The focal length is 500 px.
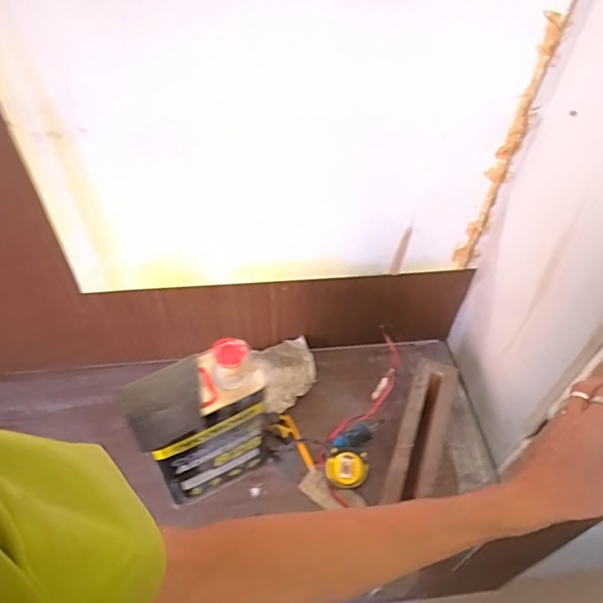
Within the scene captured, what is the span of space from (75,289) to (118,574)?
0.62m

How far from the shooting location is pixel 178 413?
23.84 inches

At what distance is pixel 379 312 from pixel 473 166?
31.0 centimetres

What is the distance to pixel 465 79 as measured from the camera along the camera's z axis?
0.60 m

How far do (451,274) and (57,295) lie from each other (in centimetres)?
66.6

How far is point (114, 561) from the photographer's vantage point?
272 millimetres

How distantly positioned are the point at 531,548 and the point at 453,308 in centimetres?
68.8

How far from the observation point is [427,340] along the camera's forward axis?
99.3 centimetres

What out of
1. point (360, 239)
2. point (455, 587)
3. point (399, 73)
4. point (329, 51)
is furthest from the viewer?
point (455, 587)

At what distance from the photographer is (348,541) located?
1.218 ft

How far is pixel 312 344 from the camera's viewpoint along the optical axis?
37.71 inches

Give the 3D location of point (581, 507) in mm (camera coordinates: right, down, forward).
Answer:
(210, 155, 373)

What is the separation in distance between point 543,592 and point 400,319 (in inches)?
36.14

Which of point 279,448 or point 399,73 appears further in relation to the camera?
point 279,448

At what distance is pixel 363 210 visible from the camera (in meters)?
0.74

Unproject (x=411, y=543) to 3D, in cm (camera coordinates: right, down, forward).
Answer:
(8.2, 18.1, 37.1)

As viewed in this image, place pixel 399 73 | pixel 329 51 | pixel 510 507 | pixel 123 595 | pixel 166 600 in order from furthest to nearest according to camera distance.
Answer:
pixel 399 73 > pixel 329 51 > pixel 510 507 > pixel 166 600 > pixel 123 595

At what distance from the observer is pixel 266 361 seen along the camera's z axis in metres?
0.90

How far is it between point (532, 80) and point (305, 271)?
0.41 m

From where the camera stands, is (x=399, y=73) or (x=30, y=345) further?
(x=30, y=345)

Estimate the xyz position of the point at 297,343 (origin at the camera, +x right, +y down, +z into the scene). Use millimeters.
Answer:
(-7, 79, 929)

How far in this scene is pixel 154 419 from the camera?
59.9 centimetres

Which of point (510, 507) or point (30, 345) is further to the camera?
point (30, 345)
